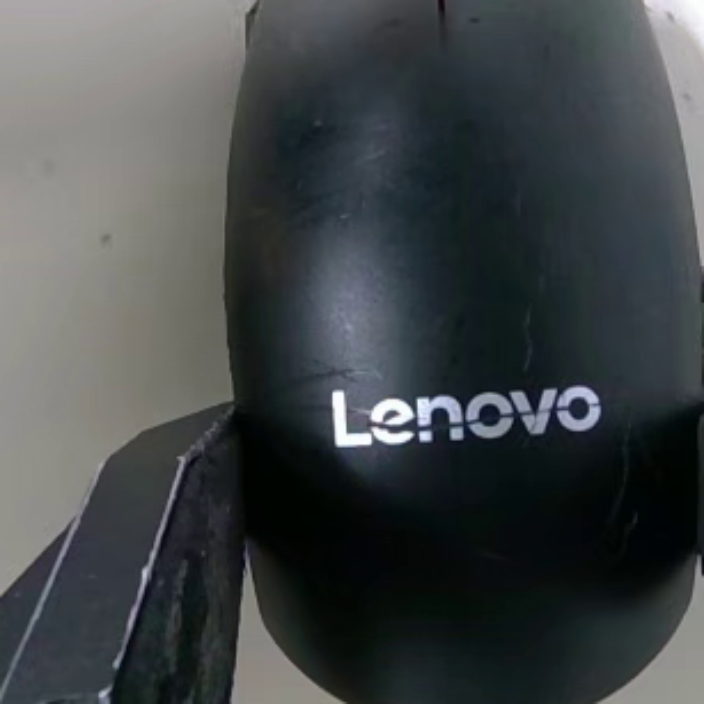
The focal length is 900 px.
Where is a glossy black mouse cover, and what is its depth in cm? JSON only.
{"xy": [462, 260], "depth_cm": 8.9}
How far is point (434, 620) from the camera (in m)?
0.087
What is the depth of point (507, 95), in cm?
9.6
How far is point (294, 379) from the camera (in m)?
0.091
